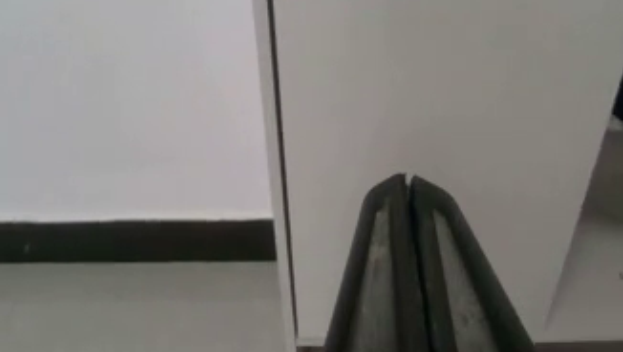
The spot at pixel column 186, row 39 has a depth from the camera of 657 mm.
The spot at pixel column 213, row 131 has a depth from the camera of 718 mm.
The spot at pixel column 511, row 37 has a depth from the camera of 383 mm.
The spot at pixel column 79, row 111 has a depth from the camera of 709 mm.
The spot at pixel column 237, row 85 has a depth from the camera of 684 mm.
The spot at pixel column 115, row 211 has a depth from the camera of 782 mm.
